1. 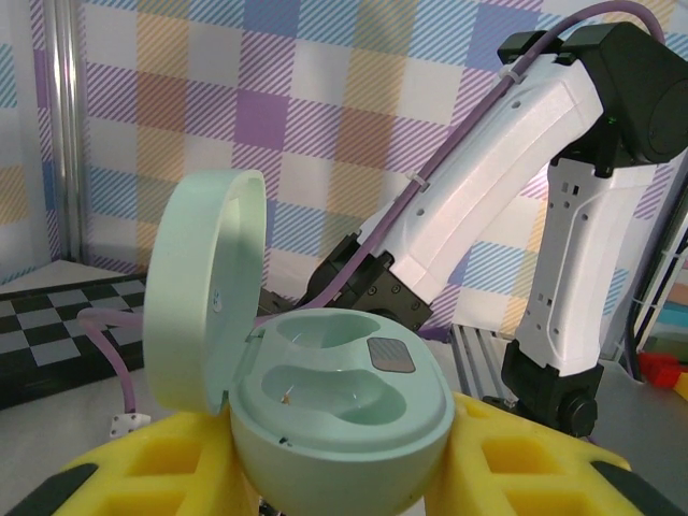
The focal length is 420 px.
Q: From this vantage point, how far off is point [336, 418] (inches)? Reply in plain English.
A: Roughly 2.4 inches from the viewpoint.
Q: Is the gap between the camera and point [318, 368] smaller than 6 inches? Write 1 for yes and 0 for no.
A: 1
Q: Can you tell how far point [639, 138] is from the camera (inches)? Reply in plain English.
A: Its depth is about 11.0 inches.
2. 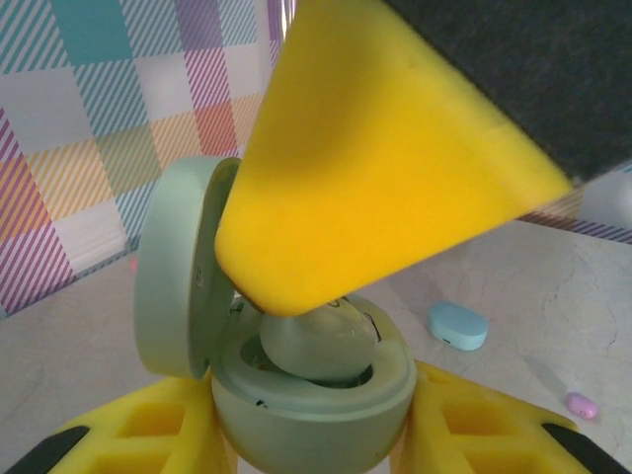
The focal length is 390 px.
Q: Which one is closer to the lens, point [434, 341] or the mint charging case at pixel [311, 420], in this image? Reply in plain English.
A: That's the mint charging case at pixel [311, 420].
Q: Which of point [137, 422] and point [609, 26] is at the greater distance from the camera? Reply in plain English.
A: Farther: point [137, 422]
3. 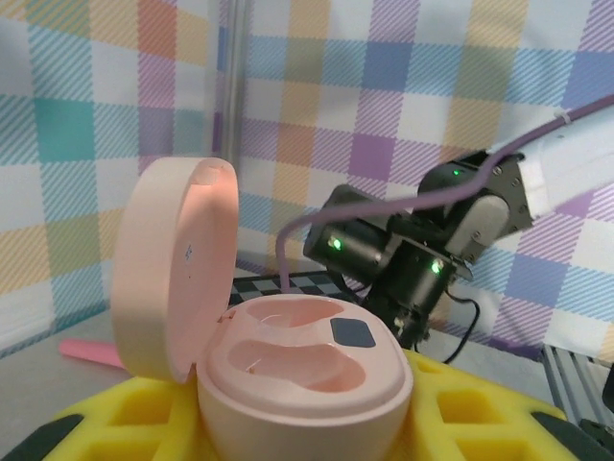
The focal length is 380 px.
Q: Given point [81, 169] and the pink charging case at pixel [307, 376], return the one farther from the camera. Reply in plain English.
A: Point [81, 169] is farther.
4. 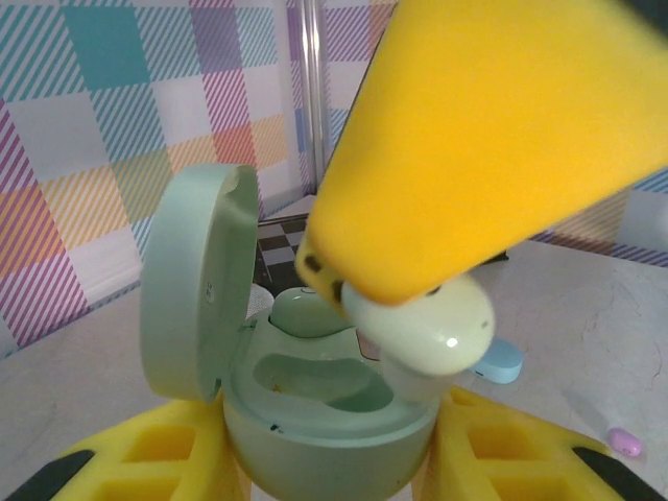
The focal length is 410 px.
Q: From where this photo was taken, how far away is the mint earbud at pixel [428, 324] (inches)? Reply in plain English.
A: Its depth is about 1.9 inches.
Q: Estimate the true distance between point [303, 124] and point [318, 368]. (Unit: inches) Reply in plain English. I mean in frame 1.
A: About 26.5 inches.
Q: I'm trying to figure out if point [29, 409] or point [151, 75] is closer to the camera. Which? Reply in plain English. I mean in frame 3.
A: It looks like point [29, 409] is nearer.
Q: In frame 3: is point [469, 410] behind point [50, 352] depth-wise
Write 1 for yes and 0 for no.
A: 0
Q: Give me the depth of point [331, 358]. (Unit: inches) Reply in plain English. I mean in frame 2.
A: 2.4 inches or so.
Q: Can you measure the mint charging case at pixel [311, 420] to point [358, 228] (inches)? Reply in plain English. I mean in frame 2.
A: It's about 1.1 inches.
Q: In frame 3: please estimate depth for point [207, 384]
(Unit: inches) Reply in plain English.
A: The camera is 2.3 inches from point [207, 384].
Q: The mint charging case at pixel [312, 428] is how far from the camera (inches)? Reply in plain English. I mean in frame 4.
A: Depth: 2.3 inches.
